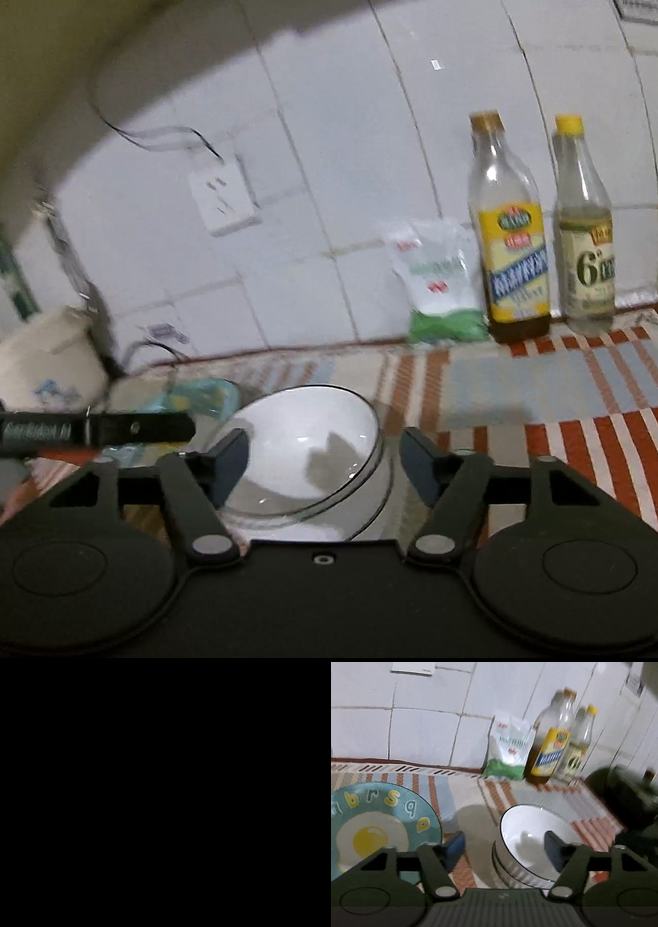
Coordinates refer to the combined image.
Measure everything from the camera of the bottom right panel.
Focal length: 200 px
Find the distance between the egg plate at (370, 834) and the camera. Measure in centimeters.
about 23 centimeters

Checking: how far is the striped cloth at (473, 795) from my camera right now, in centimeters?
about 41 centimeters

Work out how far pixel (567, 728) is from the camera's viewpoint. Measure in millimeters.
about 448 millimeters

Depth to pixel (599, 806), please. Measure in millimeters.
about 549 millimeters

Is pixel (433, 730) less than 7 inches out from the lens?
no

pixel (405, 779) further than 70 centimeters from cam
no

